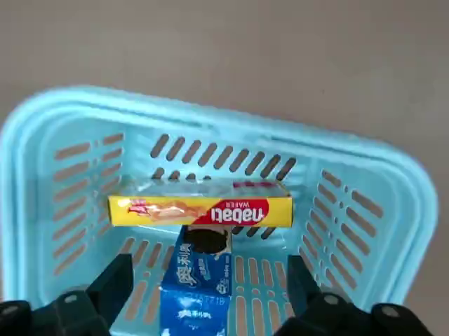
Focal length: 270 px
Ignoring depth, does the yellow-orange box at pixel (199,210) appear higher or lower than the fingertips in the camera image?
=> higher
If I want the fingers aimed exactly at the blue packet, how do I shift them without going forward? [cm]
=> left by 2.1, down by 5.4
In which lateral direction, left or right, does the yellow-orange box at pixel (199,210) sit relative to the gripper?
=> left
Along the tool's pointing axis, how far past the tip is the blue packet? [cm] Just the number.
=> 7.6
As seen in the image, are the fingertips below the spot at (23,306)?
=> no
